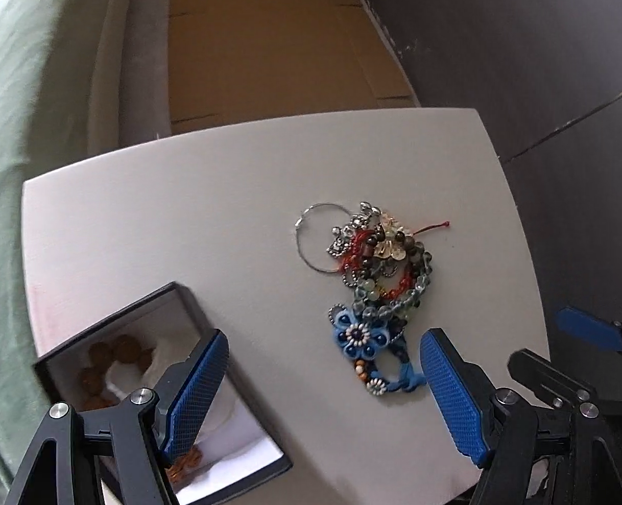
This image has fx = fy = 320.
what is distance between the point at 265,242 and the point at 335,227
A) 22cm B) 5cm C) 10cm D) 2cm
B)

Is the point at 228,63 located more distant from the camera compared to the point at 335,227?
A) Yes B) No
A)

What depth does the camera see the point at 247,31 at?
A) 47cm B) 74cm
B)

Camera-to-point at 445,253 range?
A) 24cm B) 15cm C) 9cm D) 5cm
A)

